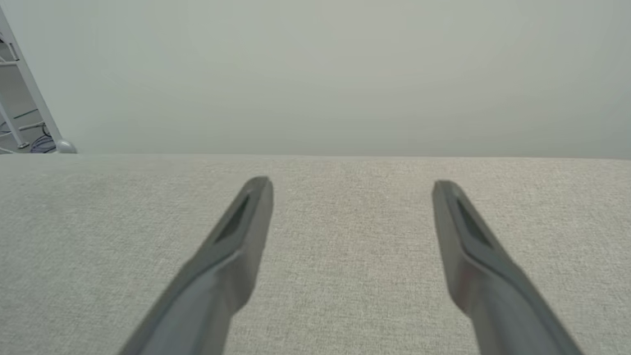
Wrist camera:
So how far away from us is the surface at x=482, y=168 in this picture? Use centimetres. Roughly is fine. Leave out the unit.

44

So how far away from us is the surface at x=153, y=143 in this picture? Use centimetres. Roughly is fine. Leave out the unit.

83

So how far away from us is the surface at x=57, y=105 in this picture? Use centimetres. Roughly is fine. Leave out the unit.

83

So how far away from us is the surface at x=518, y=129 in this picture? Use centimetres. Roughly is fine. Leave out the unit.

63

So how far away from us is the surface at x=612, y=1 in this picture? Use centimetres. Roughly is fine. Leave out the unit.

49

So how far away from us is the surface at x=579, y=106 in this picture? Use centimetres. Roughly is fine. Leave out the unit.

58

